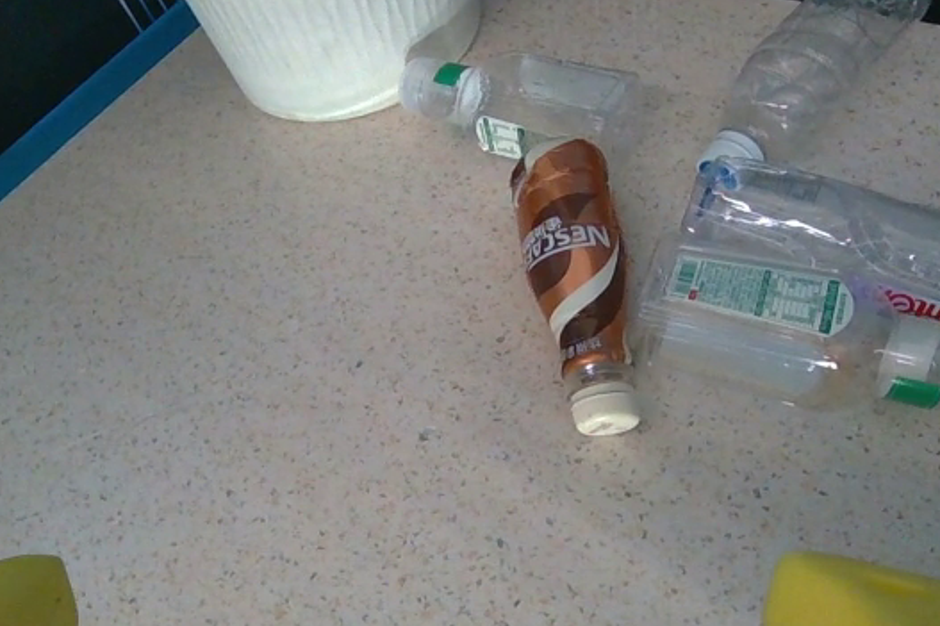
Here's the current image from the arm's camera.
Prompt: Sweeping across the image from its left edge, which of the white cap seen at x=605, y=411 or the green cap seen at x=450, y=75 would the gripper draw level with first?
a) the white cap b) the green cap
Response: b

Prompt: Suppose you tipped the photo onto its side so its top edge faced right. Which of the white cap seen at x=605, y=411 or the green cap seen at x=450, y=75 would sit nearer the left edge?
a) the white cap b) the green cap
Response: a

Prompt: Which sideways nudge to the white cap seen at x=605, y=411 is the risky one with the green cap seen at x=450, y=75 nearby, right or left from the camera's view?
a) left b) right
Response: a

